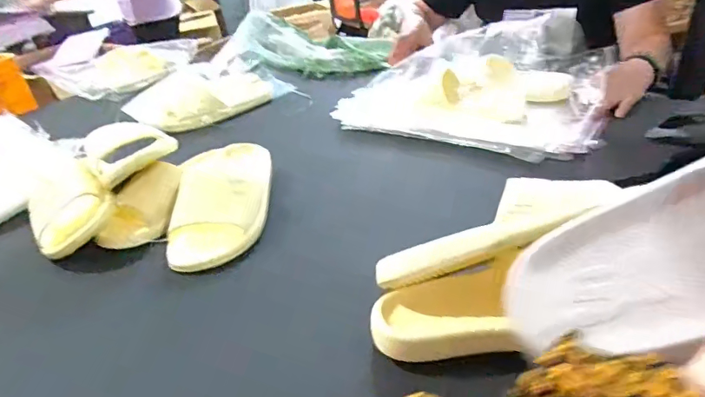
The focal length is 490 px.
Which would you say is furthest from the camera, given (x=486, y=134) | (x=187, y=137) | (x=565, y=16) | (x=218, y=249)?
(x=565, y=16)

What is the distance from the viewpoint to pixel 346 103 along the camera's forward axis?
90.9cm

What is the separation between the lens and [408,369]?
41.4cm

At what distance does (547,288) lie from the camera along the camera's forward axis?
0.288 meters

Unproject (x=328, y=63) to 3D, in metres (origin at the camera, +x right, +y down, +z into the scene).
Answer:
(-0.059, -0.333, 1.225)

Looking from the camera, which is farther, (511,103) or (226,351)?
(511,103)

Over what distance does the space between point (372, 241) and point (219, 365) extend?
228 millimetres

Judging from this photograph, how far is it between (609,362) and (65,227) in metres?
0.625

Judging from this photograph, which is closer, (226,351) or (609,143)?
(226,351)

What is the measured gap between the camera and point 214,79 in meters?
1.044

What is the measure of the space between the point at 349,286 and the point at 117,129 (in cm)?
38.3

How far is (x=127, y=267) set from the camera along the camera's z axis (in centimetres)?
64.4

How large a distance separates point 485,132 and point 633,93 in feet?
0.927

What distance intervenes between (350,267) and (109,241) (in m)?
0.304

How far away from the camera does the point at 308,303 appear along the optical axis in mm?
563

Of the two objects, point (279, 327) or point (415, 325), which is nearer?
point (415, 325)

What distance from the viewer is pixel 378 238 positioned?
617mm

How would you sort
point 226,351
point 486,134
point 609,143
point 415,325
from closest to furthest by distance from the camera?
1. point 415,325
2. point 226,351
3. point 609,143
4. point 486,134

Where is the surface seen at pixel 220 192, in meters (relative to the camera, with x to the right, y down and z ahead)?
(-0.161, -0.007, 0.601)

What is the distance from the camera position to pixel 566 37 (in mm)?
1097

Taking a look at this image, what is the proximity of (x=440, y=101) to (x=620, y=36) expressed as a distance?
1.758 feet

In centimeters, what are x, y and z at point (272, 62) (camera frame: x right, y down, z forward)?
(-19.1, -32.2, 118.0)

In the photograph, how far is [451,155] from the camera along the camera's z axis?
708mm
